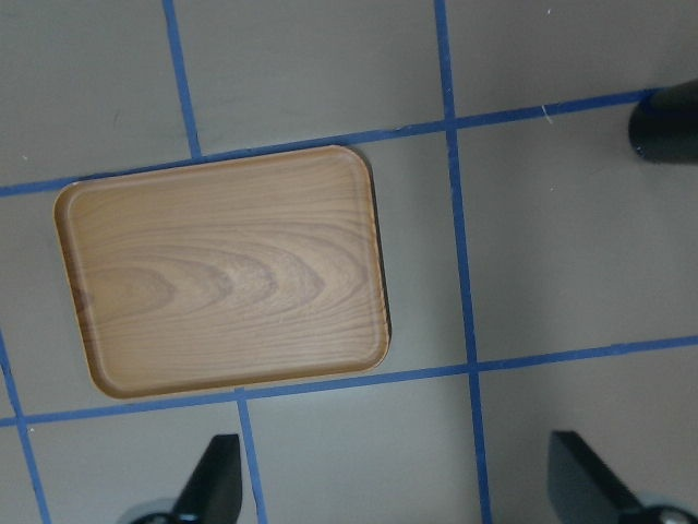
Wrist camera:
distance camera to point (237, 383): 52.6 cm
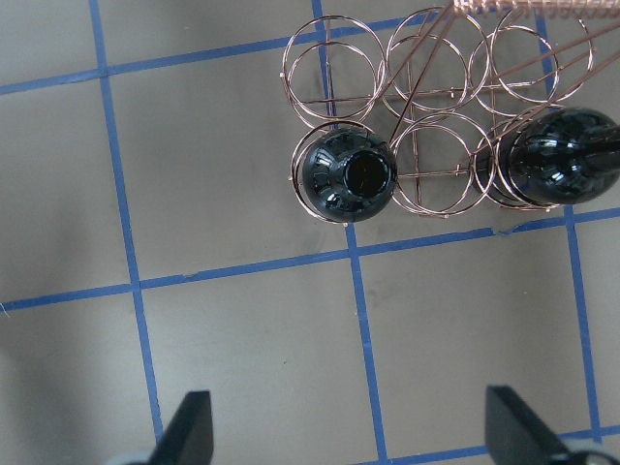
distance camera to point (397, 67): 48.9 cm
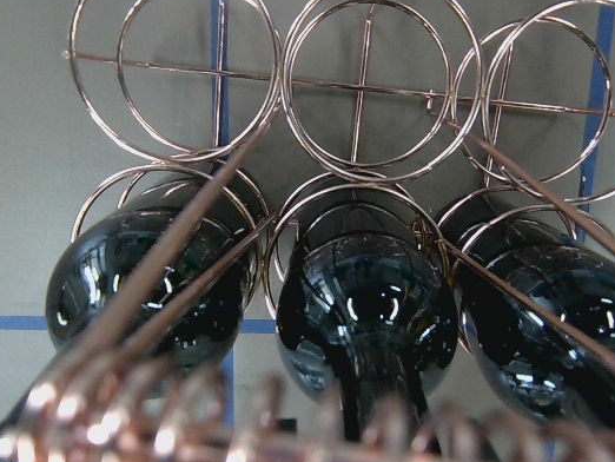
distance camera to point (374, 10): 33.2 cm
